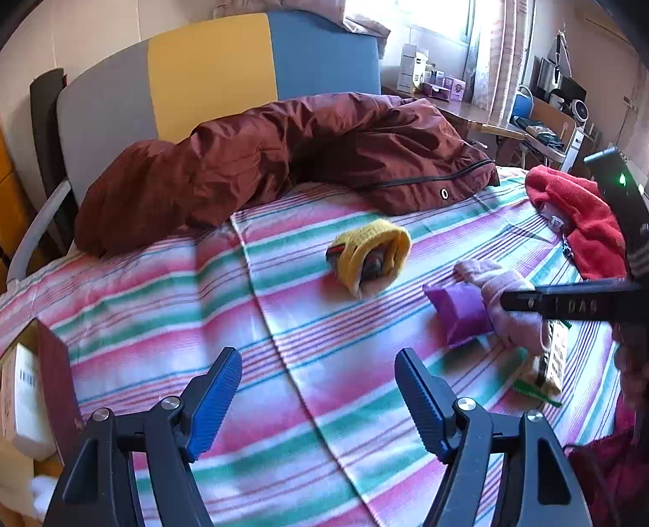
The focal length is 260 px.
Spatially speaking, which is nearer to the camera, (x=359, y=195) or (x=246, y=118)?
(x=246, y=118)

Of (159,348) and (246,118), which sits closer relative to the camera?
(159,348)

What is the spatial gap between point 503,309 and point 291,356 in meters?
0.179

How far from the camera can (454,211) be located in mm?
327

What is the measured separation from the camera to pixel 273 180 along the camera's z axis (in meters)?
0.299

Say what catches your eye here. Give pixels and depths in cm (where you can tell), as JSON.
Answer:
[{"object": "rolled yellow sock", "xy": [372, 253], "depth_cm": 18.7}, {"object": "maroon jacket", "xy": [280, 154], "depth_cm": 27.4}, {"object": "desk", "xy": [471, 112], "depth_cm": 85.7}, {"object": "red garment", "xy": [586, 222]}]

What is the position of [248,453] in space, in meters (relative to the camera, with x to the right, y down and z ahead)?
(-0.048, 0.122, 0.130)

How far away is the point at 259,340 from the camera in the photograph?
18.7 centimetres

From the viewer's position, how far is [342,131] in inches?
11.93

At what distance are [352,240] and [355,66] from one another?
0.810m

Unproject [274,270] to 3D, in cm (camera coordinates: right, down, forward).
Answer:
(-4.6, 0.7, 23.5)

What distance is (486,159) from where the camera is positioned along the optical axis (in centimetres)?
34.8

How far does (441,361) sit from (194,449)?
0.184m

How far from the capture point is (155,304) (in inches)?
8.01

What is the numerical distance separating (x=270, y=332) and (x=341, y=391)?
0.070 meters

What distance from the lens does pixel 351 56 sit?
2.172ft

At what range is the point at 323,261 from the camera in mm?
247

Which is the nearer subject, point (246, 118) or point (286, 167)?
point (246, 118)
